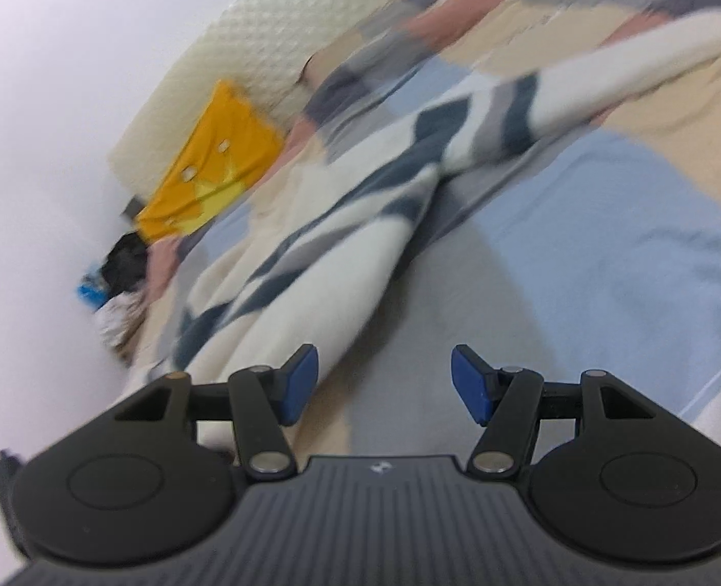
[request] Assess if point (262, 144) is at a larger distance from the camera than point (106, 183). Answer in JSON.
[reply] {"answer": false}
[request] Let me know the depth of the sweater at (326, 221). [centimetres] Answer in JSON.
[reply] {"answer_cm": 41}
[request] Looking at this photo, what's the depth of the bed cover at (608, 262)? [centimetres] Answer in JSON.
[reply] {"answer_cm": 20}
